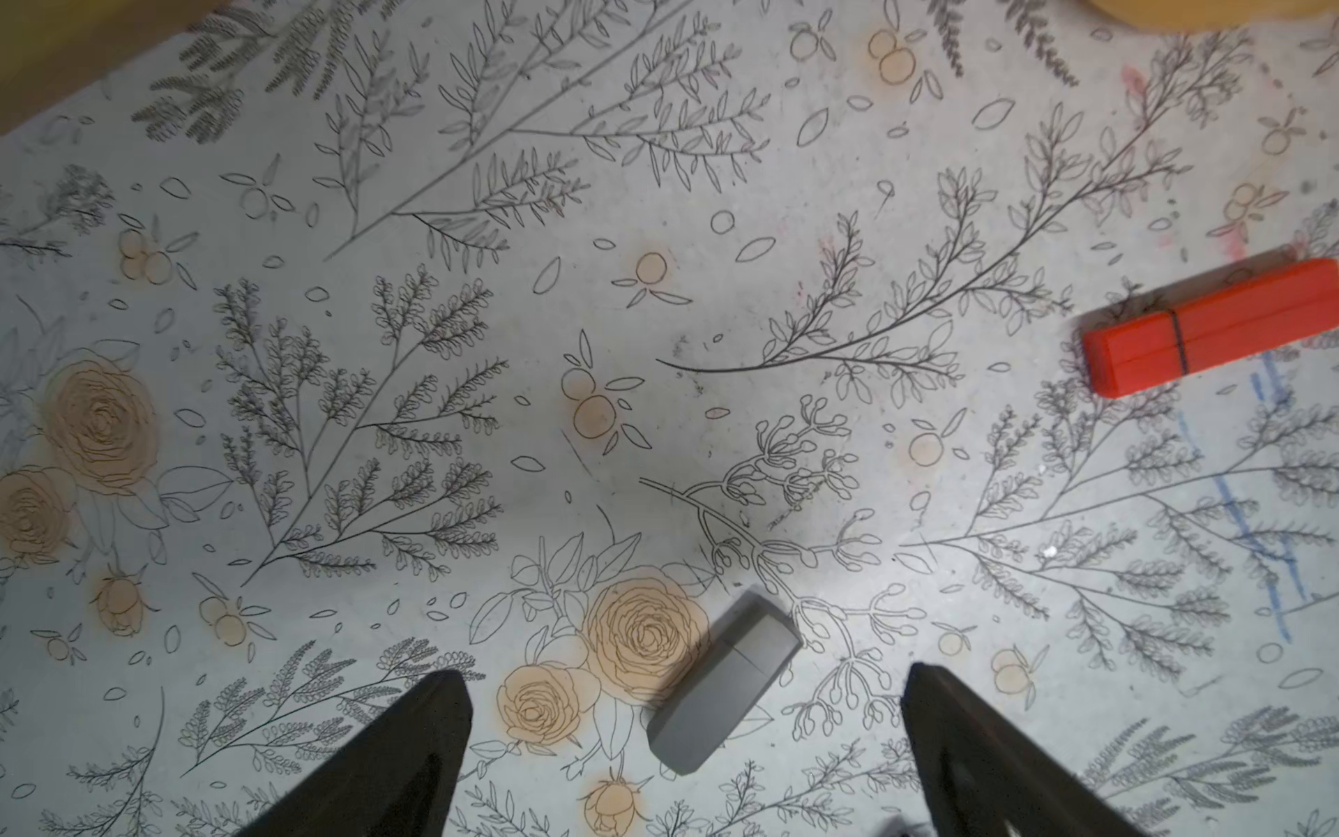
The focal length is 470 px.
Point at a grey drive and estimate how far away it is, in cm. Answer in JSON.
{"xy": [724, 682], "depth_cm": 13.5}
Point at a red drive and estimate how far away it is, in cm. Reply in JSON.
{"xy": [1218, 326], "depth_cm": 11.5}
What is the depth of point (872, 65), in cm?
12.0
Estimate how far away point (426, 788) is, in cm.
8.3
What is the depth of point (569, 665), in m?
0.146
